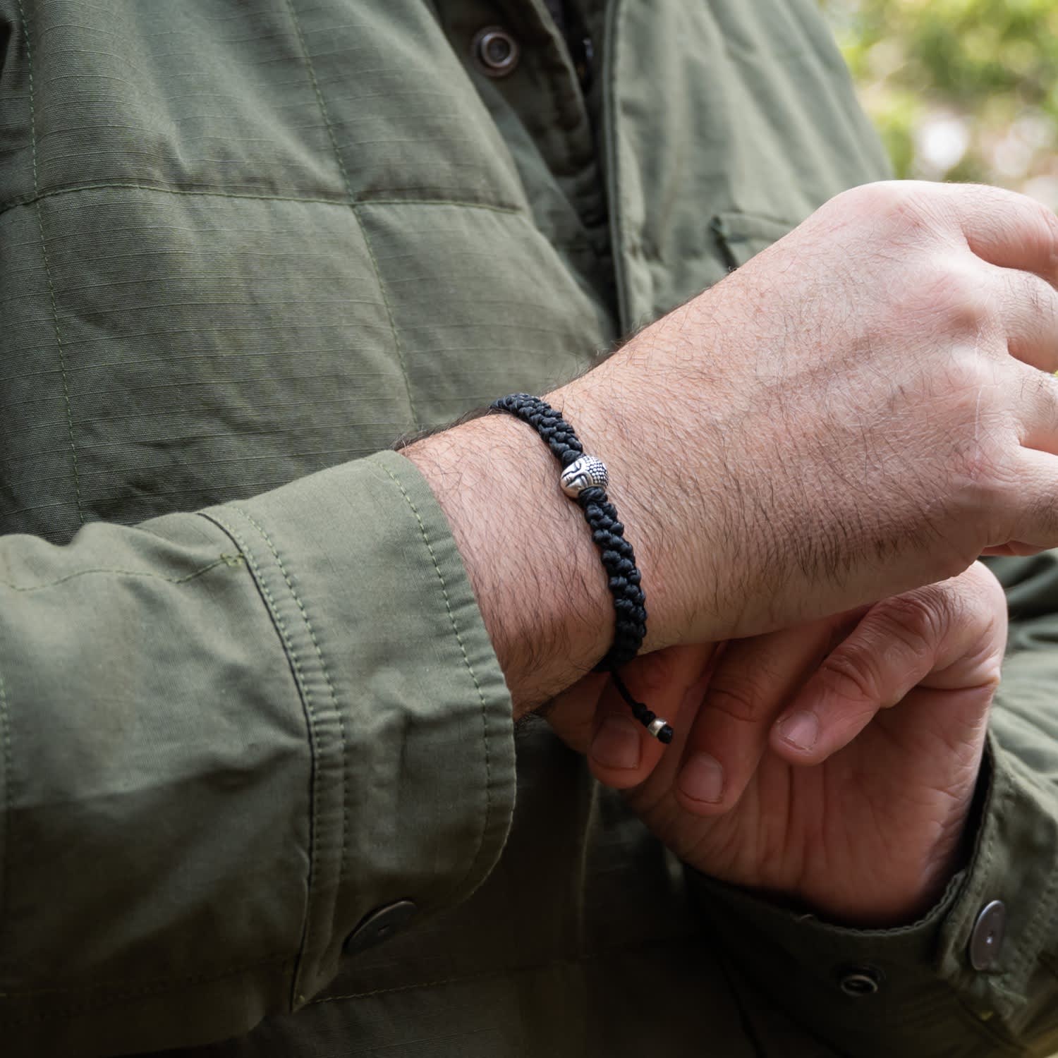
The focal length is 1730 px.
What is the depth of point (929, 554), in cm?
43.9
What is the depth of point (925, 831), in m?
0.502
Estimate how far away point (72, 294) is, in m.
0.449
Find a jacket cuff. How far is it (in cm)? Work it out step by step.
Pixel: (380, 697)
Endpoints: (350, 465), (410, 926)
Span in the image = √((410 - 350)² + (926 - 465)²) = 465 px
True span ≈ 10.4 cm
Depth = focal length × true span / span in the image = 1730 × 10.4 / 465 = 38.7 cm
